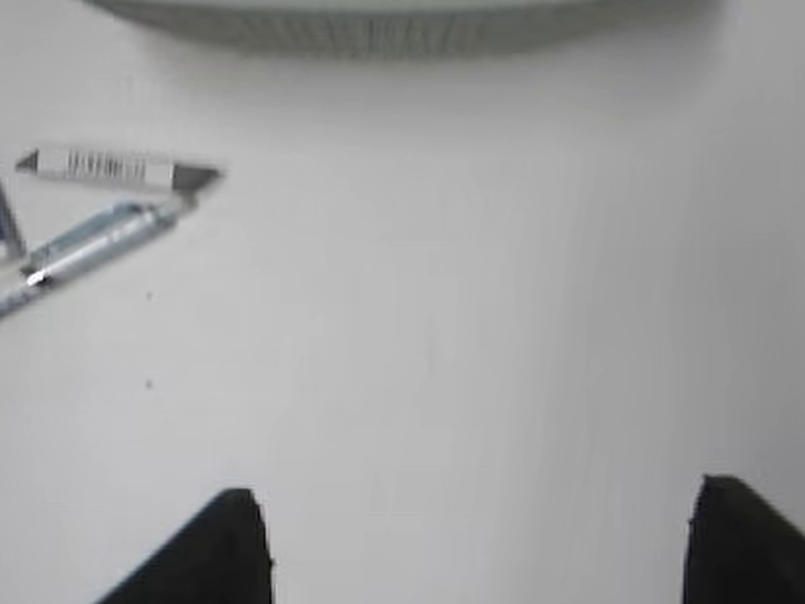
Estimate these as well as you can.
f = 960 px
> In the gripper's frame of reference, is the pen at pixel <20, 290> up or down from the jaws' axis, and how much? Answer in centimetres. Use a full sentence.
The up/down offset of the pen at pixel <20, 290> from the tool axis, in the gripper's own frame, is 4.5 centimeters down.
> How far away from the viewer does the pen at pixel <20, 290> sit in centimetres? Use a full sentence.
The distance between the lens and the pen at pixel <20, 290> is 33.9 centimeters.
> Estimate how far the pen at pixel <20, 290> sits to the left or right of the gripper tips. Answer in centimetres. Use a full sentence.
The lateral offset of the pen at pixel <20, 290> from the gripper fingertips is 15.8 centimeters left.
